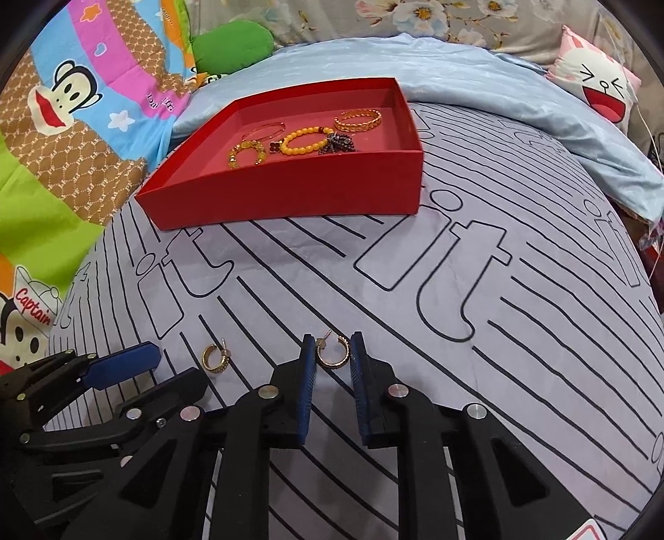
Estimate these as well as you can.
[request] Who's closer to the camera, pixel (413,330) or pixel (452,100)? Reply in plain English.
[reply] Pixel (413,330) is closer to the camera.
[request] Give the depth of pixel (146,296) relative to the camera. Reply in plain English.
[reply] 171 mm or so.
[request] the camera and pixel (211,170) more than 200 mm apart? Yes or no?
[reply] Yes
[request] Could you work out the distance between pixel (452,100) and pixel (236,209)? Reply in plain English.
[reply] Straight line: 334 mm.
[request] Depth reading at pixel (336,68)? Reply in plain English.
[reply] Approximately 381 mm.
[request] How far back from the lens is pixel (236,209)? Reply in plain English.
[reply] It's roughly 183 mm from the lens.
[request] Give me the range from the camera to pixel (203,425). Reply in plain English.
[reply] Depth: 62 mm.
